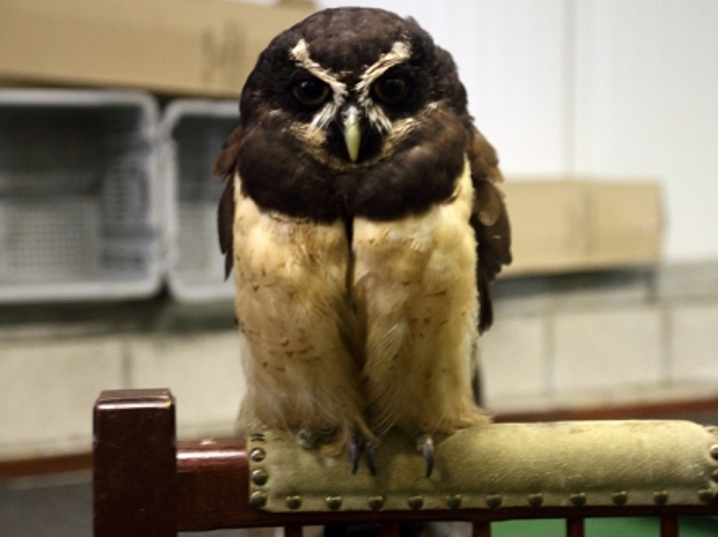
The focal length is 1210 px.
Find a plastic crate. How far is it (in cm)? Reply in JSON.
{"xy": [195, 197], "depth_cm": 214.0}
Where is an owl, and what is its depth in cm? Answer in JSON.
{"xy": [361, 236], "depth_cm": 103.3}
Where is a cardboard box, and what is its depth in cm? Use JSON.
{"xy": [583, 224], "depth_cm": 230.5}
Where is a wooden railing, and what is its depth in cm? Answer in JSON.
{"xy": [220, 479], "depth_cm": 99.1}
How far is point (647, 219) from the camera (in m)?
2.40
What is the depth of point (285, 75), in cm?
103.5
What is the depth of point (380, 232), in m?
1.03
